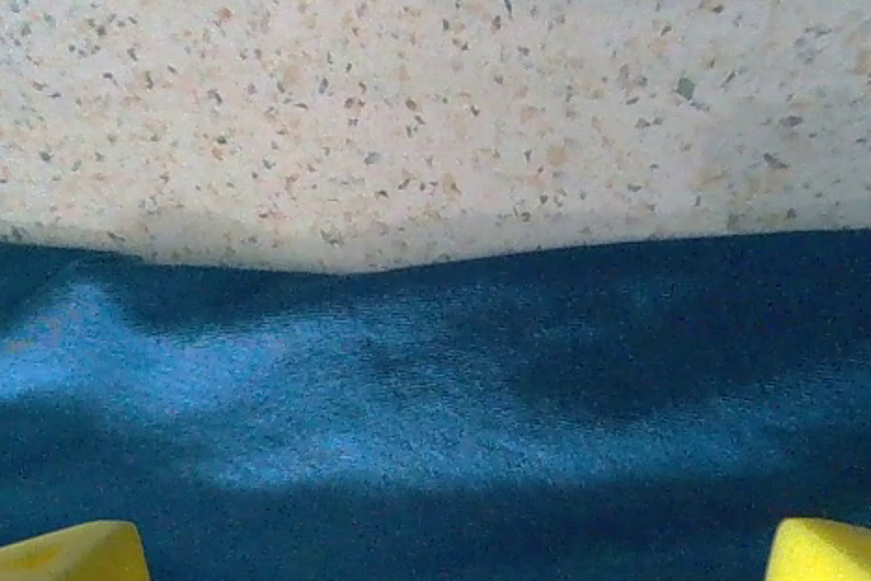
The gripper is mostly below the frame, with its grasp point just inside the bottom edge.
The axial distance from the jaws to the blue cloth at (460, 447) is 59 mm.
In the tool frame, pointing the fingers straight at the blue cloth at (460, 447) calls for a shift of 2 mm right and 29 mm down.
